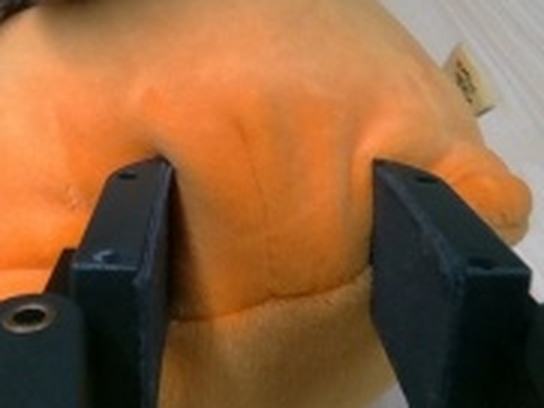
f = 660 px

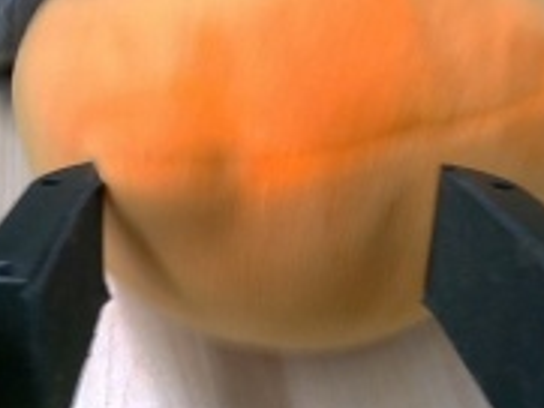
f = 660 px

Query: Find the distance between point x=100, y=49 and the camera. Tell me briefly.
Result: Looks like 11.6 cm.
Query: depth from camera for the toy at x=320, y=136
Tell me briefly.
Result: Approximately 10.2 cm.
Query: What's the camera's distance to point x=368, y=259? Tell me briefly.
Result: 11.5 cm or so.
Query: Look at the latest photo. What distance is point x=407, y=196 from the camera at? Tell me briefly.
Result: Close to 11.1 cm.
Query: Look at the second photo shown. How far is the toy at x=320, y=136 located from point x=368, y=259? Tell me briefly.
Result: Roughly 2.5 cm in a straight line.
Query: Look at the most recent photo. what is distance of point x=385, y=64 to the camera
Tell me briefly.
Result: Approximately 10.6 cm.
